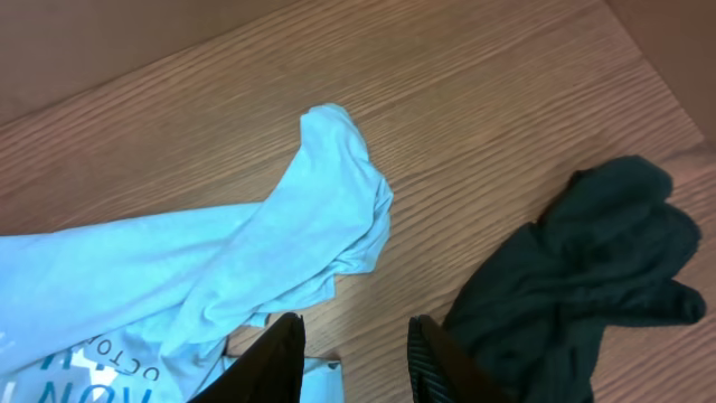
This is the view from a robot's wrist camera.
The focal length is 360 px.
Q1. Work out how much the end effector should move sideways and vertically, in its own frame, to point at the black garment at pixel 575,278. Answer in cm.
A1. 21.6 to the right and 14.7 down

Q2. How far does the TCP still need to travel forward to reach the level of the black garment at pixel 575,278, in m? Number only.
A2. 0.221

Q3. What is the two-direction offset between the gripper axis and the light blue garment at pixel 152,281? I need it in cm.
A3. 21.0 to the left and 16.0 down

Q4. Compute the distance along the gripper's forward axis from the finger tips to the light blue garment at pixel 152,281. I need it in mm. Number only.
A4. 230

